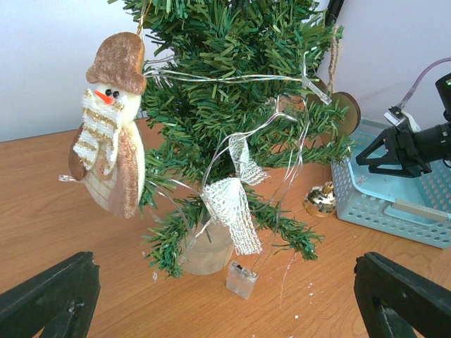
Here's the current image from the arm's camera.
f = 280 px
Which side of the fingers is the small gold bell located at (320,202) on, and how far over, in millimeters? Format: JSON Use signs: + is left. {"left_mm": -106}
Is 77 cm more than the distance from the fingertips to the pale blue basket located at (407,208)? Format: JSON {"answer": true}
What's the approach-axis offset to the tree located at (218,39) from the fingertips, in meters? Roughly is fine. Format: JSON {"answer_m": 0.10}
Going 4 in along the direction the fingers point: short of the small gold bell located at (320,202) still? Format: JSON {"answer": true}
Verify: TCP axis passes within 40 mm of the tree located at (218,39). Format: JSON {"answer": false}
